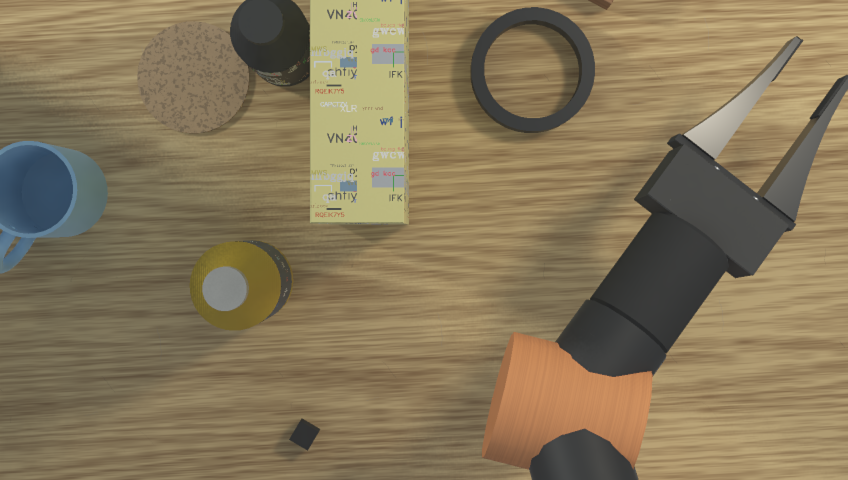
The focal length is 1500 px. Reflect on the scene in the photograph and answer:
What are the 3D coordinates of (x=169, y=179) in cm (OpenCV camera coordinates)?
(-20.1, -4.8, 118.7)

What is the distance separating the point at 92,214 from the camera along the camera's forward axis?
115.3 cm

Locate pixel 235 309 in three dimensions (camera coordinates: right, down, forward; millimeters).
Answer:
(-131, 48, 1040)

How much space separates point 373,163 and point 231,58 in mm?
325

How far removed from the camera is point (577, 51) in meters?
1.169

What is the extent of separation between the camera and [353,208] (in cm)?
89.7

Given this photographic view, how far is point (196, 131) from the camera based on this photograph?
46.55 inches

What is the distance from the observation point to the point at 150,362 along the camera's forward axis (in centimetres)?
118.8

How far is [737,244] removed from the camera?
1017 millimetres

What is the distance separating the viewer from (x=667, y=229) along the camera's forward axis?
39.62 inches

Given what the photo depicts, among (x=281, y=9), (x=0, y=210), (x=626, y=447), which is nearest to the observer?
(x=626, y=447)

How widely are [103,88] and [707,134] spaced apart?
0.477 m

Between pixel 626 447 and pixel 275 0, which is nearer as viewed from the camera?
pixel 626 447

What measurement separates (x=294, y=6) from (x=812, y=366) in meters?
0.496

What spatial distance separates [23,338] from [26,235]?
136 mm

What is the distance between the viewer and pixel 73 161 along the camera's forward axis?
1101 millimetres

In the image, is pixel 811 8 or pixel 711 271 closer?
pixel 711 271
